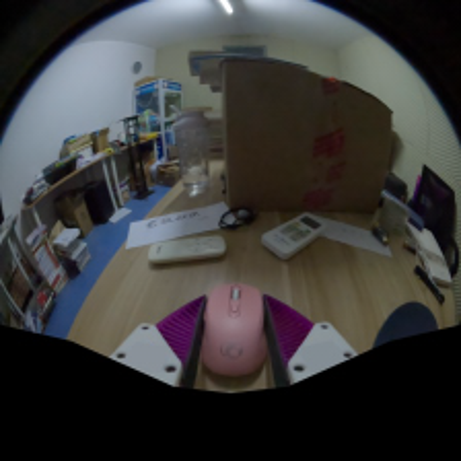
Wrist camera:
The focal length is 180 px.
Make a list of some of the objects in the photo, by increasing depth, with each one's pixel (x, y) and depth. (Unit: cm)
- white remote control: [200, 247], 26.8 cm
- white air conditioner remote: [287, 239], 27.3 cm
- large cardboard box: [297, 138], 28.4 cm
- white paper sheet: [365, 239], 29.1 cm
- white paper sheet: [167, 227], 33.9 cm
- clear plastic bottle: [190, 130], 36.3 cm

